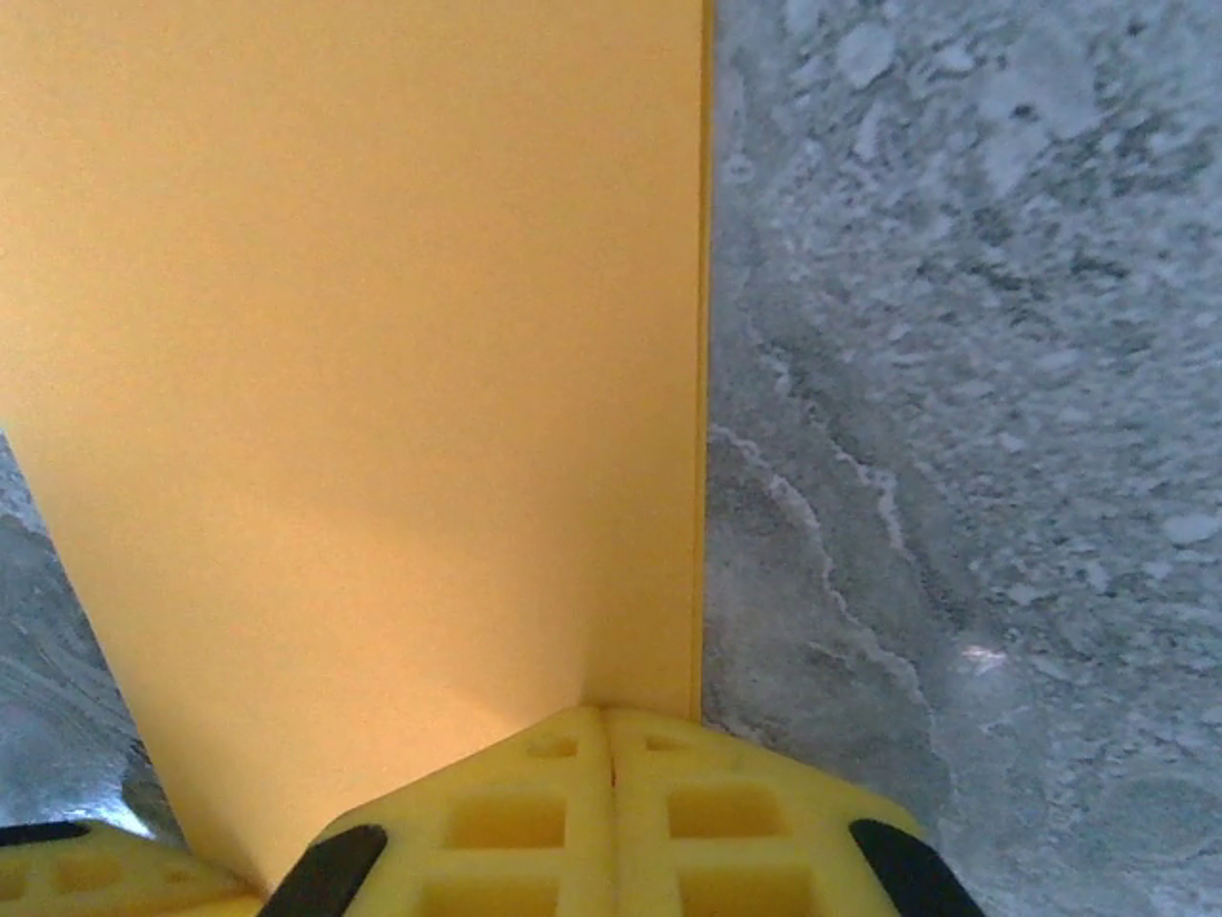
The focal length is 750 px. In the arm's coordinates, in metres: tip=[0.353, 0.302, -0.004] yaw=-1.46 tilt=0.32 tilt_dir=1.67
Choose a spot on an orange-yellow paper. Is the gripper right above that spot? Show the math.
Orange-yellow paper: pixel (354, 266)
Going straight down, the gripper lands at: (621, 742)
Gap right in the picture ≈ -0.027 m
Gap up in the picture ≈ 0.058 m
Picture right, in the arm's axes = (cos(yaw), sin(yaw)) = (cos(-1.46), sin(-1.46)) = (0.111, -0.994)
Picture up, in the arm's axes = (-sin(yaw), cos(yaw)) = (0.994, 0.111)
Move = gap right × picture right + gap up × picture up = -0.027 × (0.111, -0.994) + 0.058 × (0.994, 0.111) = (0.055, 0.033) m
Target = tip + move = (0.353, 0.302) + (0.055, 0.033) = (0.408, 0.335) m
Length of the move = √(0.055² + 0.033²) = 0.064 m
Lined up (within 0.02 m)? 0.064 ≥ 0.02, so no
